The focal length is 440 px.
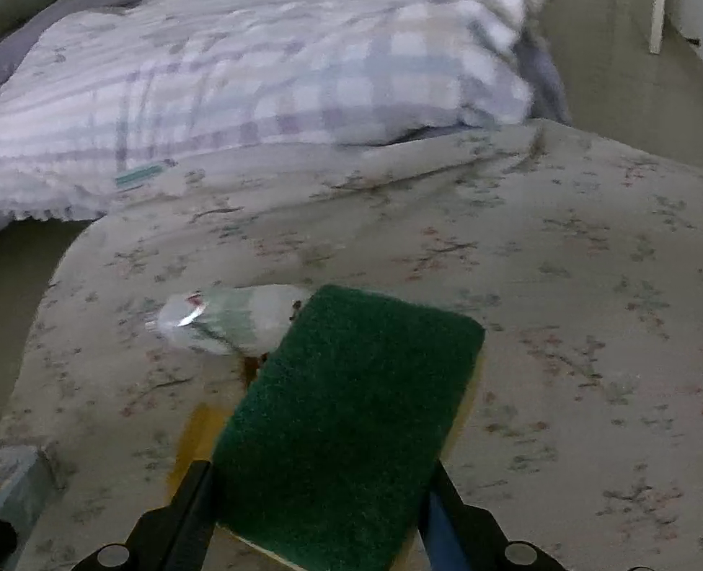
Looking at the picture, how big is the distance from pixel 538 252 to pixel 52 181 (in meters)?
0.619

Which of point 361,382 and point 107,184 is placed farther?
point 107,184

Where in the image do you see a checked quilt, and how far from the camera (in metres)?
(257, 67), 0.352 metres

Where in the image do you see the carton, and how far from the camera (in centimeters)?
[5,492], 15.4 centimeters

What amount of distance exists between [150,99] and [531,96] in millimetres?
381

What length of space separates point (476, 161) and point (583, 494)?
240 mm

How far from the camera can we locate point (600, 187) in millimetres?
313

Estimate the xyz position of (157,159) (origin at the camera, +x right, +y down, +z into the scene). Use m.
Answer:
(-0.200, -0.139, 0.427)

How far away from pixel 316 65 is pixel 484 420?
263 mm

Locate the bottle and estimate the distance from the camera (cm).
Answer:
[236,319], 22.9 cm

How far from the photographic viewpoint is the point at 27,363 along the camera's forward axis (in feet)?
1.038

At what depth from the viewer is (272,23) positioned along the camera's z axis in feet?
1.304

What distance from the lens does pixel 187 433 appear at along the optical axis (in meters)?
0.235

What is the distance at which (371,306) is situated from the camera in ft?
0.435

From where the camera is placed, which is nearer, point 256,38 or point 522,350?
point 522,350

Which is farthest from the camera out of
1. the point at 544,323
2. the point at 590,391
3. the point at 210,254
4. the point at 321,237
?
the point at 210,254

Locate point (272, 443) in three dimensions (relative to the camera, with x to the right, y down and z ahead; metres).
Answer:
(-0.020, 0.040, 0.106)

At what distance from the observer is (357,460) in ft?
0.332

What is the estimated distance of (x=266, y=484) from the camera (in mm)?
100

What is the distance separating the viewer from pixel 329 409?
111 mm
